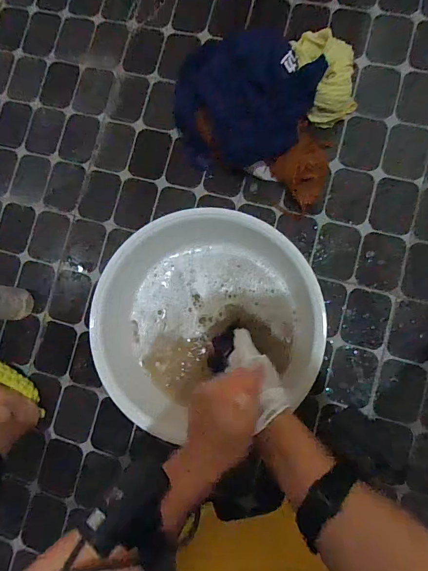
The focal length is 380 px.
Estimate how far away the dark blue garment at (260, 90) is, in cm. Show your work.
Edges: (173, 100), (314, 100)
True size ≈ 24.2 cm
Apparent size = 314 - 173 = 141 px
Distance from the camera = focal length × true size / apparent size = 380 × 24.2 / 141 = 65.2 cm
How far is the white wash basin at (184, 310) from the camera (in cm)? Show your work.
Edges: (88, 327), (327, 327)
True size ≈ 37.8 cm
Apparent size = 327 - 88 = 239 px
Distance from the camera = focal length × true size / apparent size = 380 × 37.8 / 239 = 60.1 cm
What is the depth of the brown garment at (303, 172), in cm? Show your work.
Edges: (282, 154), (323, 195)
True size ≈ 9.7 cm
Apparent size = √((323 - 282)² + (195 - 154)²) = 58 px
Distance from the camera = focal length × true size / apparent size = 380 × 9.7 / 58 = 63.6 cm
